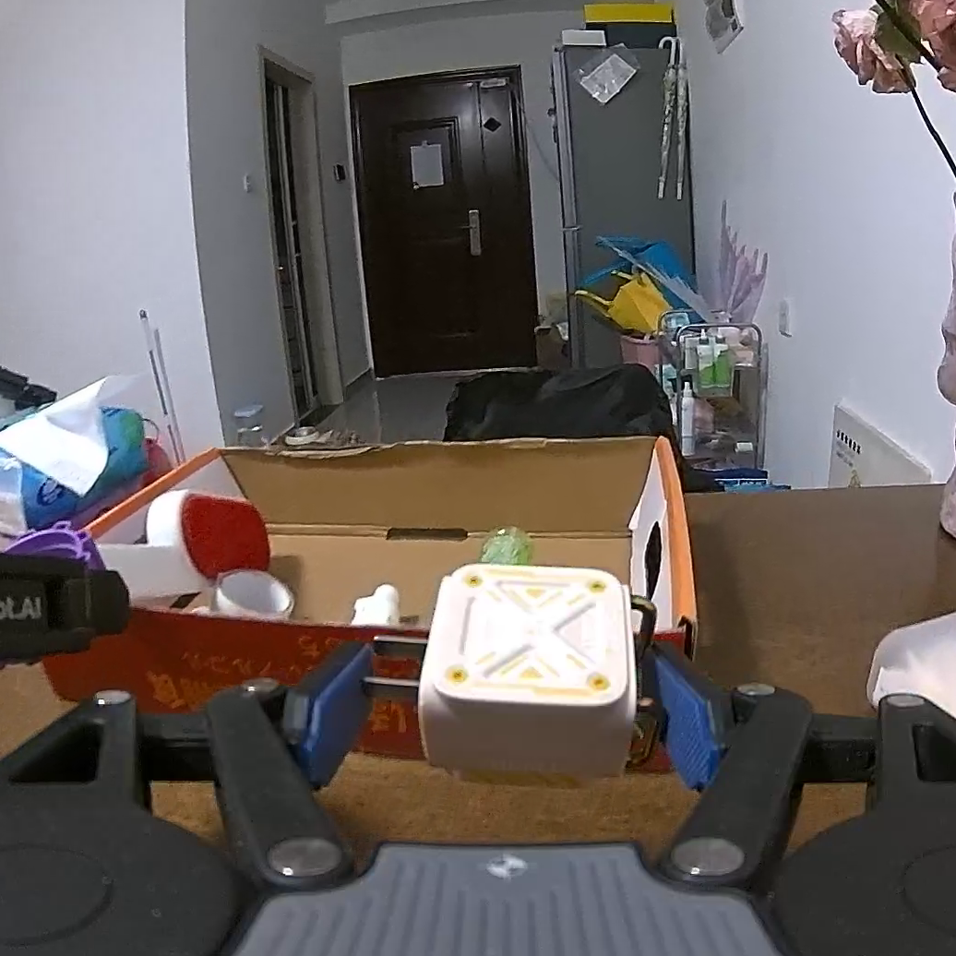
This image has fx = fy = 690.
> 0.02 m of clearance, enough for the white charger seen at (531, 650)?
No
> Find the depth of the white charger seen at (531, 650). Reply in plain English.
From the viewpoint of this photo, the white charger seen at (531, 650) is 0.126 m away.
